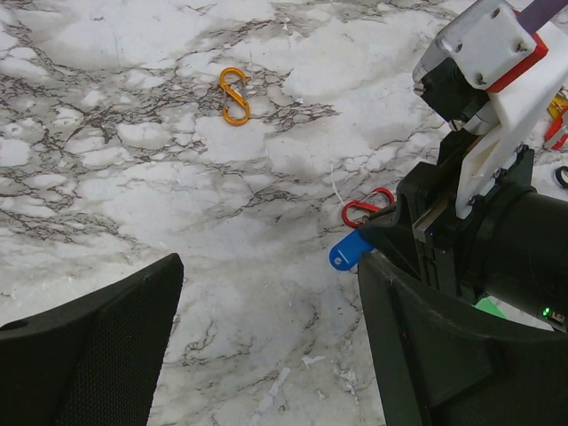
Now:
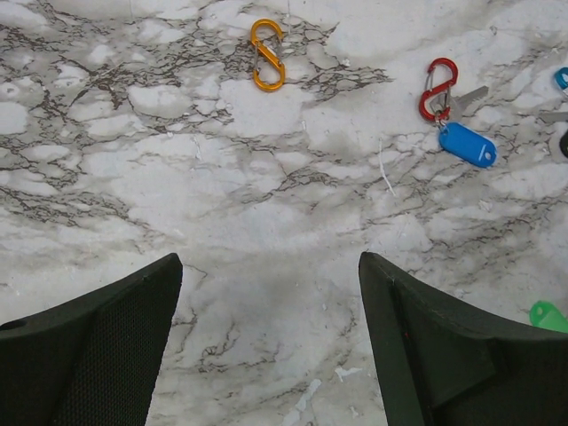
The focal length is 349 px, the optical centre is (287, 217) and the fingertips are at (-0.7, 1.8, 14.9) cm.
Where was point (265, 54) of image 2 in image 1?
[232, 95]
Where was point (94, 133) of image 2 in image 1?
[88, 163]
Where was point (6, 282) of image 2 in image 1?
[9, 293]
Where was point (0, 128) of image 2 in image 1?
[5, 161]
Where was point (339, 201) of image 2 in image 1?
[299, 214]
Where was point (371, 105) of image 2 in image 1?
[322, 134]
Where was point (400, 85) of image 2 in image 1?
[346, 117]
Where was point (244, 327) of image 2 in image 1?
[221, 324]
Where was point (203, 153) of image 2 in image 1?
[182, 177]
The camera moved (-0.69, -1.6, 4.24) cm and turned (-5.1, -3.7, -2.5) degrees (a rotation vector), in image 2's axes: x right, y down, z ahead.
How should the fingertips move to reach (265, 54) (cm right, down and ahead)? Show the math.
Match in image 1: (232, 95)
Lens distortion: small
Corrected for the turn = (232, 95) rotated by (5.1, 3.7, 2.5) degrees = (260, 58)
Disparity in x = 260 - 265 = -5 px, too small to triangulate
Estimated depth ≈ 23.8 cm
Right of the camera = (x - centre x) · depth / focal length = (265 - 287) · 23.8 / 349 = -1.5 cm
Down from the camera = (y - centre y) · depth / focal length = (54 - 217) · 23.8 / 349 = -11.1 cm
Offset = (right, down, depth) - fingertips = (-1.5, -11.1, 23.8) - (-0.7, 1.8, 14.9) = (-0.8, -12.9, 8.9) cm
Between the fingers? no
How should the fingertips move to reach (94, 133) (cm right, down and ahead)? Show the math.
Match in image 1: (88, 163)
Lens distortion: small
Corrected for the turn = (88, 163) rotated by (5.1, 3.7, 2.5) degrees = (117, 125)
Disparity in x = 117 - 94 = 23 px
Pixels from centre = 117 - 287 = -170 px
Depth = (focal length · move right - pixels from centre · move ahead) / disparity = (349 · (-0.69) - (-170) · 4.24) / 23 = (-240.81 - (-720.8)) / 23 = 479.99 / 23 = 20.9 cm
Right of the camera ≈ -11.7 cm
Down from the camera ≈ -5.1 cm
Offset = (right, down, depth) - fingertips = (-11.7, -5.1, 20.9) - (-0.7, 1.8, 14.9) = (-11.0, -6.9, 6.0) cm
Between the fingers? no
